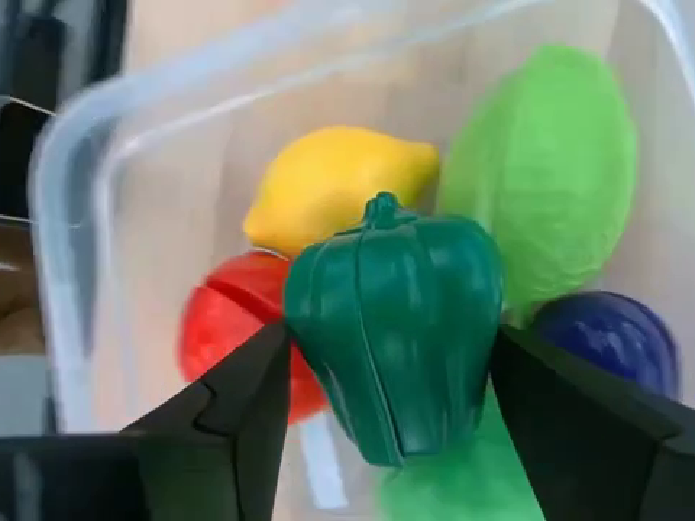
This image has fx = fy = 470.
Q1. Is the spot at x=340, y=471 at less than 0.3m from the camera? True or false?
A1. true

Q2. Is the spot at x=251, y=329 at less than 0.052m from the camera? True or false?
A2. false

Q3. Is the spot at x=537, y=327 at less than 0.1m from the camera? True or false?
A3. false

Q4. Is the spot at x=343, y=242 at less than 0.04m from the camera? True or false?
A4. false

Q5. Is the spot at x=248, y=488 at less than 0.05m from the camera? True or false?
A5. false

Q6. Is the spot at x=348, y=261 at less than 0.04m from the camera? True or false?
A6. false

